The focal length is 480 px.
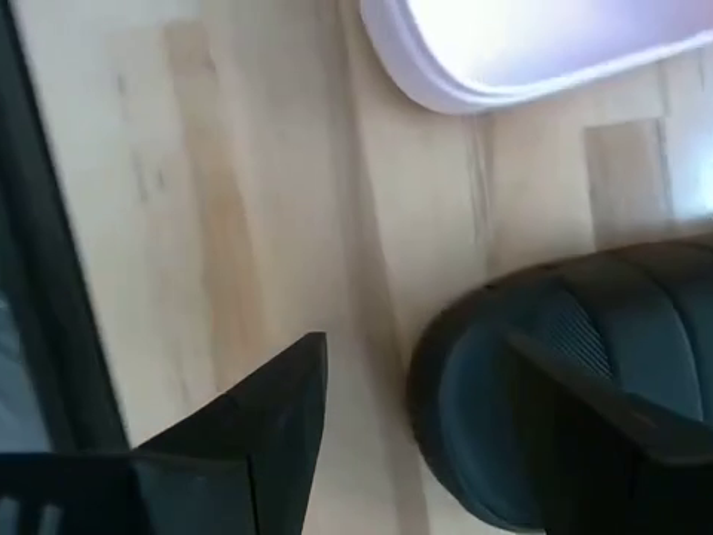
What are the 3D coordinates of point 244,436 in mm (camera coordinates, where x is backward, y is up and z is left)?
(-62, -22, 14)

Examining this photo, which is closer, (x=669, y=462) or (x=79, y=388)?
(x=669, y=462)

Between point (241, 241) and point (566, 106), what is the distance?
13.0 centimetres

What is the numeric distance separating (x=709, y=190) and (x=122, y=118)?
9.07 inches

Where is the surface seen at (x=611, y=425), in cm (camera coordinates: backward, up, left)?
(-6.3, -2.1, -3.4)

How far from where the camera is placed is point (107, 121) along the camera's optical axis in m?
0.15

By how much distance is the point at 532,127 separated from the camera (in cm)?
17.7

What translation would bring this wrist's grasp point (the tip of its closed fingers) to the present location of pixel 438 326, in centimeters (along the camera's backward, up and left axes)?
(-5.7, -0.1, -1.4)

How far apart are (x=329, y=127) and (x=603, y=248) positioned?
0.12 meters

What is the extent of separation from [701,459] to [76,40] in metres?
0.17

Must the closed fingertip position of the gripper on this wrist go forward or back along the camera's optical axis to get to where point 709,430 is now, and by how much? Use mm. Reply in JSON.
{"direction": "back", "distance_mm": 47}

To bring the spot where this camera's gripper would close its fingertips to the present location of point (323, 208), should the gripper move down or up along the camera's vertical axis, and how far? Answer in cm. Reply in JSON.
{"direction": "up", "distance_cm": 3.9}

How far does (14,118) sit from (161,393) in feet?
0.30

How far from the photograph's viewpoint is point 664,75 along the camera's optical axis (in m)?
0.19

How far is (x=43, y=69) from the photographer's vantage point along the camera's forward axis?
0.14 metres

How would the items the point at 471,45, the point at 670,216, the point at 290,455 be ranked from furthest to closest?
the point at 670,216 → the point at 471,45 → the point at 290,455

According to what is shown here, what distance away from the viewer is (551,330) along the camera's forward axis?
0.14 meters

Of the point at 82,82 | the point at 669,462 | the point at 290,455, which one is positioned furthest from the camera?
the point at 82,82

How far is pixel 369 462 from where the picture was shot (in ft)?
0.59

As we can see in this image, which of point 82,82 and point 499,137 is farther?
point 499,137

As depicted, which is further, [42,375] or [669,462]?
[42,375]

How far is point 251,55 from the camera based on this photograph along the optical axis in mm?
151

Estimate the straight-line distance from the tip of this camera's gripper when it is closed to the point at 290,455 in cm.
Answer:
4.3

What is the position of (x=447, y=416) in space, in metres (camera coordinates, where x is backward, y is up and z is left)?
(-0.149, -0.046, -0.029)

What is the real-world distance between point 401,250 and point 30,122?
12.0 cm

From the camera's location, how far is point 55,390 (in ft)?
0.50

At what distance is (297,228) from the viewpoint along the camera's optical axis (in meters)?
0.16
